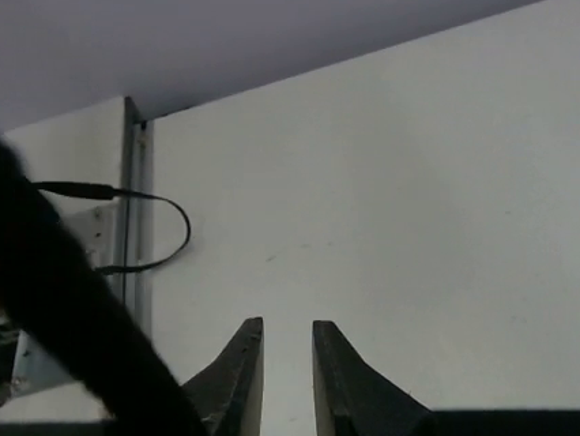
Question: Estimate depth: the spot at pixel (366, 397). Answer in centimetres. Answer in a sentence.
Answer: Relative to the camera, the spot at pixel (366, 397) sits at a depth of 8.9 centimetres.

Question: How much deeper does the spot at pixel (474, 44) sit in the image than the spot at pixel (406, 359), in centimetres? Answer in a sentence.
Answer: The front-to-back separation from the spot at pixel (406, 359) back to the spot at pixel (474, 44) is 22.1 centimetres.

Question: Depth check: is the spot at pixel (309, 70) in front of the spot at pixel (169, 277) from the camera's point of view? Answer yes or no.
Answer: No

